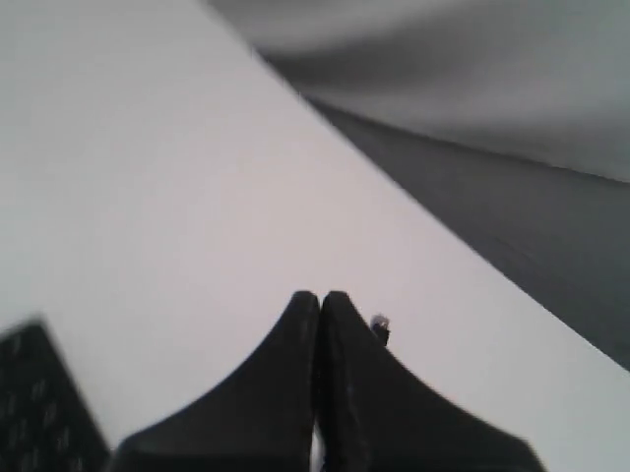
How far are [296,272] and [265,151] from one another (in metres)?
0.182

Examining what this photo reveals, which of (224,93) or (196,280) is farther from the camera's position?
(224,93)

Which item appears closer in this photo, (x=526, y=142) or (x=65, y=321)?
(x=65, y=321)

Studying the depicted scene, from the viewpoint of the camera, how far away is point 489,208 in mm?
725

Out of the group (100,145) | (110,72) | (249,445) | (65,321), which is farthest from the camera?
(110,72)

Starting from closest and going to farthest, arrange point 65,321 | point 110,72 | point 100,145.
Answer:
point 65,321
point 100,145
point 110,72

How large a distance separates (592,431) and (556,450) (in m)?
0.042

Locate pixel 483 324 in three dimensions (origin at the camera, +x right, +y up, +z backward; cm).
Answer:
(15.8, -10.0, -45.3)

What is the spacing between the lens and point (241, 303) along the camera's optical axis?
1.391 feet

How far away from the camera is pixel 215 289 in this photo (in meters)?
0.429

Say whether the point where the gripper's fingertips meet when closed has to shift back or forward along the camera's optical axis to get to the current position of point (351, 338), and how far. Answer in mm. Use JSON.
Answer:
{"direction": "back", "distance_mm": 30}

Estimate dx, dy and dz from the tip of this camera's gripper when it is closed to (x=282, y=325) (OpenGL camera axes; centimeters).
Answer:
(-0.8, 1.2, 2.5)

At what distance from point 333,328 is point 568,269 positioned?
26.28 inches

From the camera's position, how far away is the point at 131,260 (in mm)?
436

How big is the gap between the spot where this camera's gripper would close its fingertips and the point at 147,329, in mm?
309

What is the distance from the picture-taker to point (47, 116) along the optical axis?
0.555 meters

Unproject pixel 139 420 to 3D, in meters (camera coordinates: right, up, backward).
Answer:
(-0.123, -0.144, -0.346)

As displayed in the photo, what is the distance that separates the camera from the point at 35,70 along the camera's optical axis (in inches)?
24.10

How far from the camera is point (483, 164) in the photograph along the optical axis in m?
0.708

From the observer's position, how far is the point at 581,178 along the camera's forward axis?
608 mm

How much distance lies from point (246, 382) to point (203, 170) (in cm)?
48.1

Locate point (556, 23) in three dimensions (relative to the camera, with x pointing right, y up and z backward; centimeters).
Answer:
(26.8, 21.4, -54.1)

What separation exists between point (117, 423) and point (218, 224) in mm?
201

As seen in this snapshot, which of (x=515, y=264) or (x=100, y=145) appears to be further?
(x=515, y=264)

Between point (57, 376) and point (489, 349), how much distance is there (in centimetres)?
35.0

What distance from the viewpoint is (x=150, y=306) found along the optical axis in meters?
0.407

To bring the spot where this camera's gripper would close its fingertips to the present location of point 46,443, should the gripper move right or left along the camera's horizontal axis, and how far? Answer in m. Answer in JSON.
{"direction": "left", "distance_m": 0.173}
